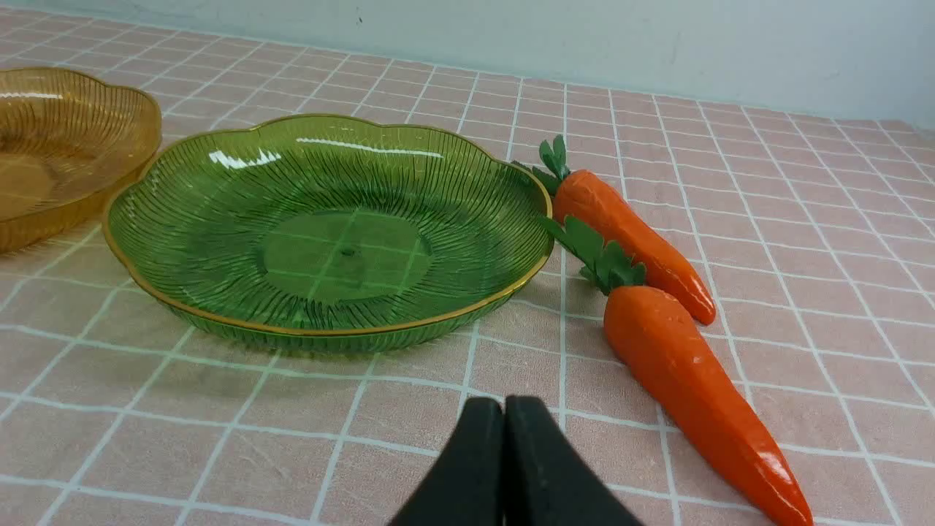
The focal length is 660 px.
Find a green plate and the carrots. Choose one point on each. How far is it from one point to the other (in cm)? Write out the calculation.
Green plate: pixel (219, 212), depth ≈ 40.8 cm
Carrots: pixel (635, 234), depth ≈ 40.5 cm
Gap in the image plane ≈ 25.5 cm
Depth gap = 40.8 − 40.5 = 0.3 cm
Straight-line distance = √(gap in the image plane² + depth gap²) = √(25.5² + 0.3²) = 25.5 cm
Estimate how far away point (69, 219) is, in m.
0.382
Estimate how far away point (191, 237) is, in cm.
38.2
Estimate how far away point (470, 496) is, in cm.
8.3
